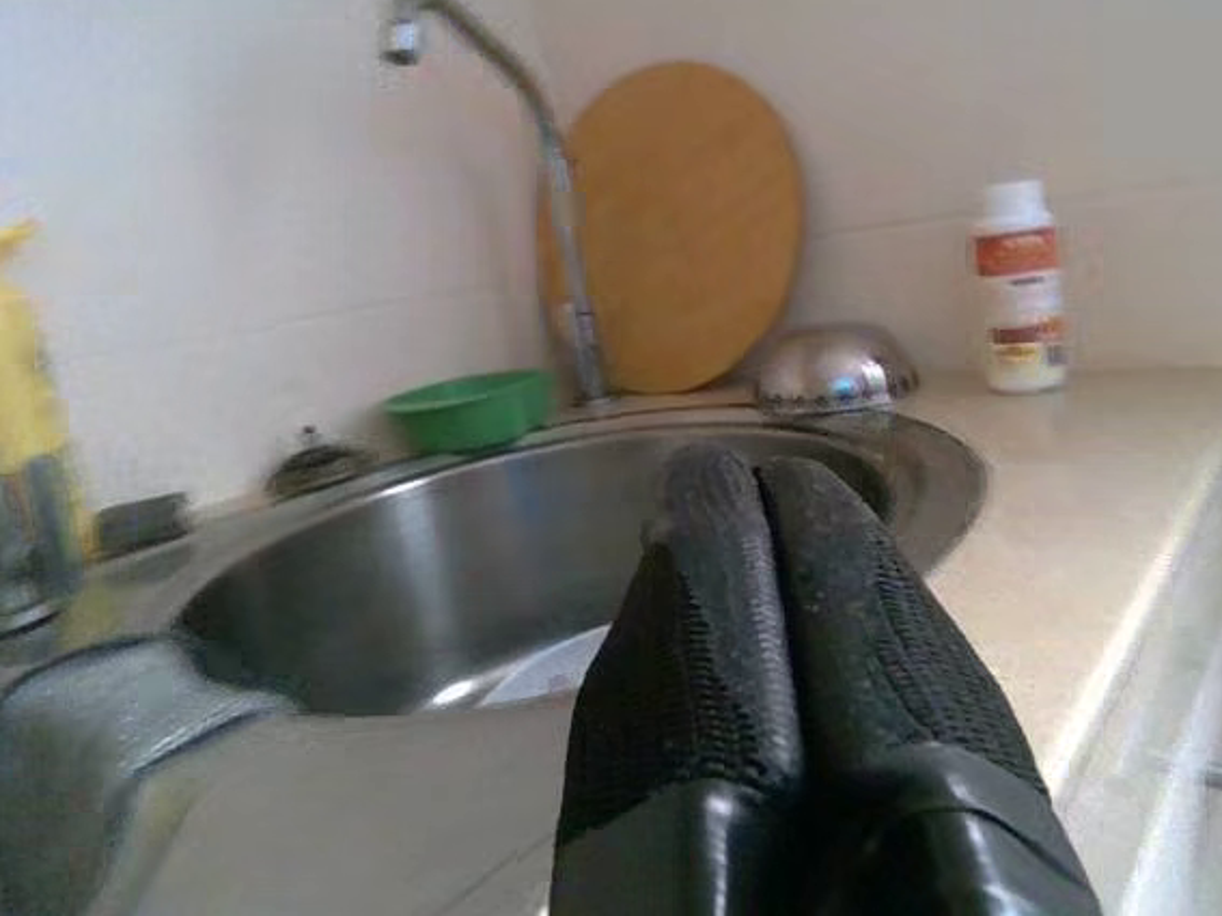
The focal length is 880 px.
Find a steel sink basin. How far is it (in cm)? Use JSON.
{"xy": [453, 587], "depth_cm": 59.5}
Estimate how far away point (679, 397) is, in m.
0.73
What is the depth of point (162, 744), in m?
0.28
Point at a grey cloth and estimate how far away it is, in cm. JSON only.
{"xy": [113, 710], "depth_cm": 30.8}
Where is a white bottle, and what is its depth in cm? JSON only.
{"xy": [1014, 236], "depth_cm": 53.8}
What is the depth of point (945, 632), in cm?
6.7
